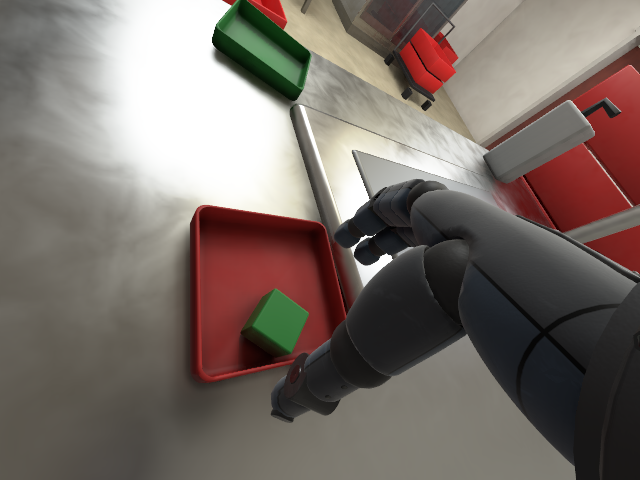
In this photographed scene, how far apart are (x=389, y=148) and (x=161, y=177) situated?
379 mm

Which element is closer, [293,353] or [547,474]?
[293,353]

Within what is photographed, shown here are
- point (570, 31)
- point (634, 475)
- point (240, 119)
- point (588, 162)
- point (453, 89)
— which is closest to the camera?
point (634, 475)

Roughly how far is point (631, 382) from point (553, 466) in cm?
54.5

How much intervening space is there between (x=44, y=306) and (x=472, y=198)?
226 millimetres

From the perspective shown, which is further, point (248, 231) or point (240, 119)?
point (240, 119)

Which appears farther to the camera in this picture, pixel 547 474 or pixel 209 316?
pixel 547 474

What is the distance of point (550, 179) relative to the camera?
118.7 centimetres

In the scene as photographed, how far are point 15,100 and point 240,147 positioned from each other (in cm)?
16.8

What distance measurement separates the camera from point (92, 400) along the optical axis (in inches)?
5.83

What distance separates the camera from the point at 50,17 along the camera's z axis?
0.233 m

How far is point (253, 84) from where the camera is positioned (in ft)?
1.184

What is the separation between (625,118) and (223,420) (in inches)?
63.33

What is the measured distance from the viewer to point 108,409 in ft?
0.492

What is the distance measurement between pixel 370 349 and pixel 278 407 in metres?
0.058

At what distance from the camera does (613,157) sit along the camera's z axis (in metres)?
1.039

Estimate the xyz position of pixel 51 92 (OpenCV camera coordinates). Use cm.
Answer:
(-21.0, -11.6, 20.7)

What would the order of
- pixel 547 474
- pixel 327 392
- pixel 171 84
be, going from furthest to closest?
pixel 547 474, pixel 171 84, pixel 327 392

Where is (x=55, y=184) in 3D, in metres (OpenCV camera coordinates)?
(-0.183, -0.038, 0.182)

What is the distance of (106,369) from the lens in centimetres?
15.7

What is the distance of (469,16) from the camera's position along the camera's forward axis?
4674mm

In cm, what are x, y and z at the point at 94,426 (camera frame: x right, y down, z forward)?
(-12.3, 10.2, 14.4)

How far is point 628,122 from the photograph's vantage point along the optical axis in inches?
39.74
